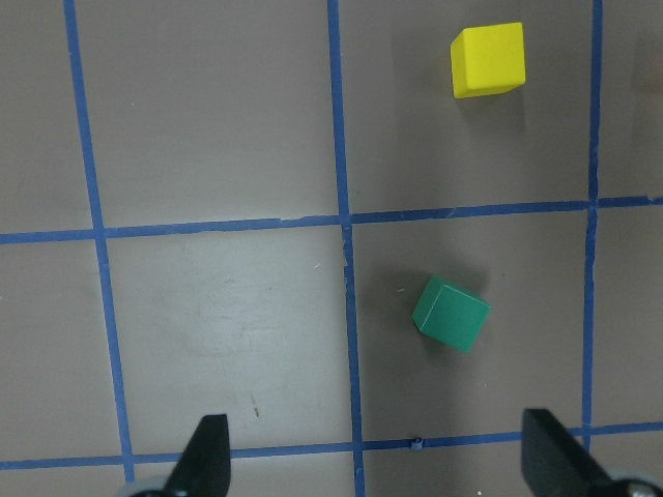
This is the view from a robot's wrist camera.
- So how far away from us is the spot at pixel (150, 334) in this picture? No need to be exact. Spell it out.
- forty-eight centimetres
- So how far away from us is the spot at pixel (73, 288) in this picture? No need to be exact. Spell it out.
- forty-seven centimetres
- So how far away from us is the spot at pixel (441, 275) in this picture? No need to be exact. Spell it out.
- forty-eight centimetres
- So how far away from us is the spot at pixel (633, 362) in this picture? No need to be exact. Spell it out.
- fifty centimetres
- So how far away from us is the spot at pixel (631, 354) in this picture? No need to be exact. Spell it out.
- forty-nine centimetres
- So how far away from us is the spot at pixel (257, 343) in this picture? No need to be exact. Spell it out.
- forty-nine centimetres
